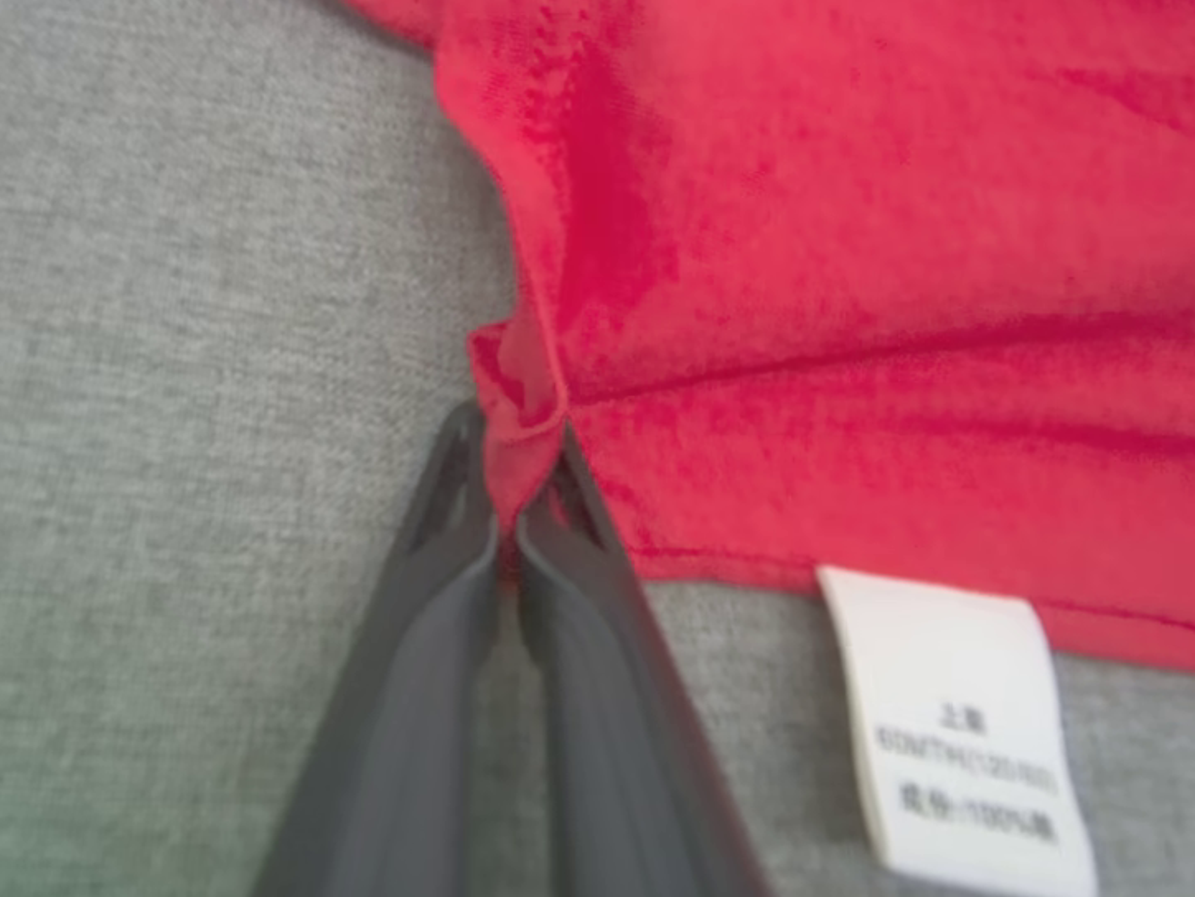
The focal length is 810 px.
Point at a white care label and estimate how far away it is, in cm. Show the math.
Pixel: (956, 734)
Opposite edges: (932, 586), (989, 892)
Size in pixels = √((989 − 932)² + (892 − 586)²) = 311 px
Actual size ≈ 3.2 cm
Depth = focal length × actual size ÷ size in pixels = 810 × 3.2 ÷ 311 = 8.3 cm
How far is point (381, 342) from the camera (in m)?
0.097
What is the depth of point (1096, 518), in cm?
10.3
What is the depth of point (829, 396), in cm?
10.2
